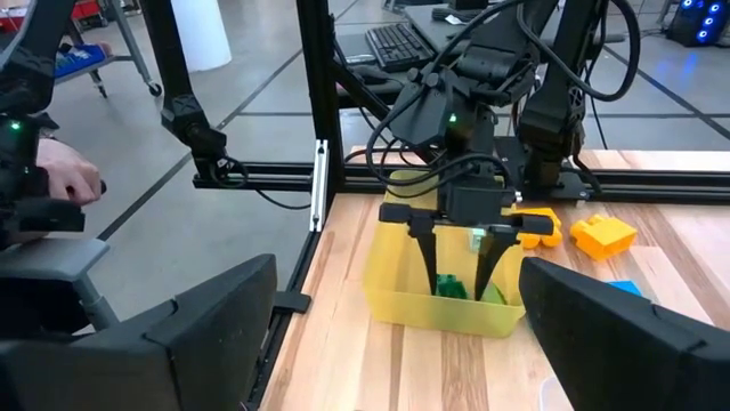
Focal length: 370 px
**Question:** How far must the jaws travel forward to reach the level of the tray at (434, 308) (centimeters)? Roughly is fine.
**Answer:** 25 centimeters

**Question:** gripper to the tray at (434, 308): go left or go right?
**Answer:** right

